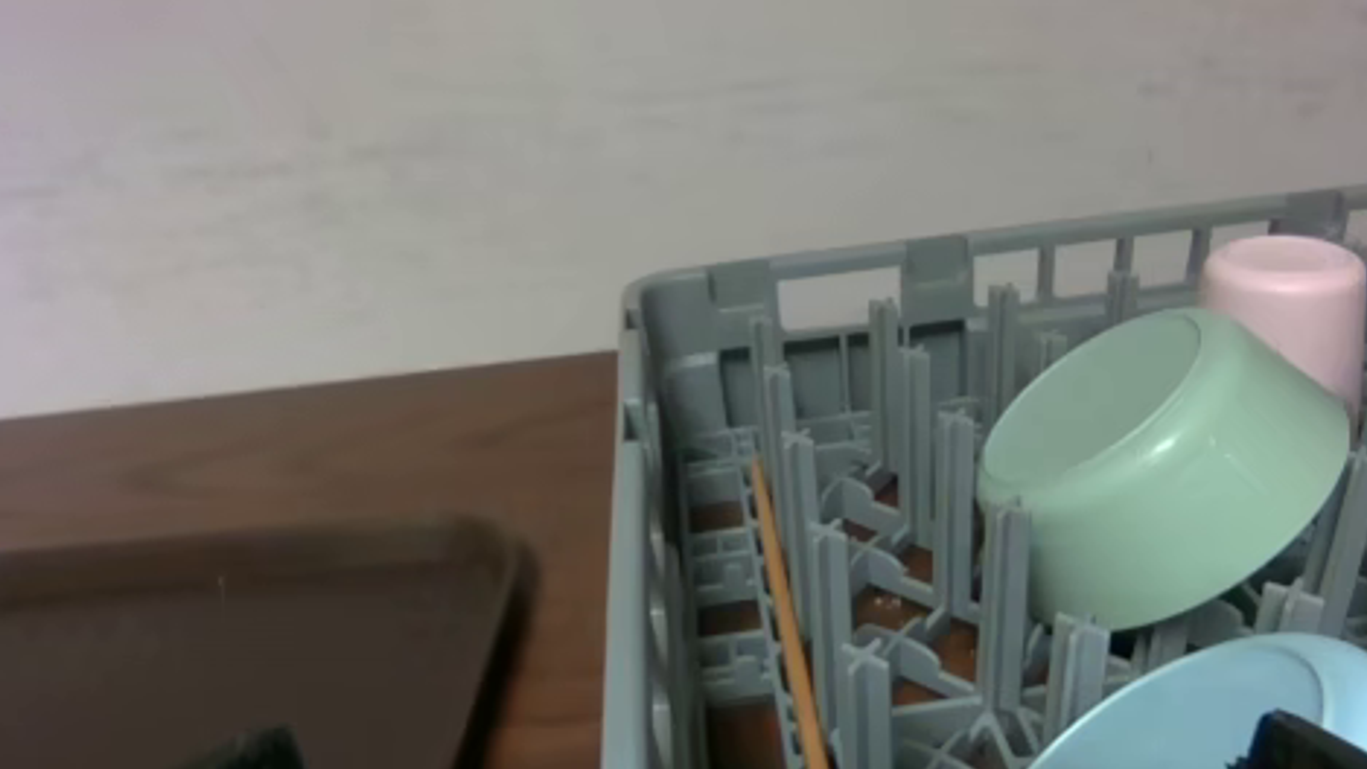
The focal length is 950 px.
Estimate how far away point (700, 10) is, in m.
0.530
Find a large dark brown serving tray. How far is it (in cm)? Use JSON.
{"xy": [53, 668], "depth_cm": 40.7}
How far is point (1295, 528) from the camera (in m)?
0.270
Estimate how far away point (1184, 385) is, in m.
0.280
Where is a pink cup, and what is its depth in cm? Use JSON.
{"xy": [1283, 281], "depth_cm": 35.2}
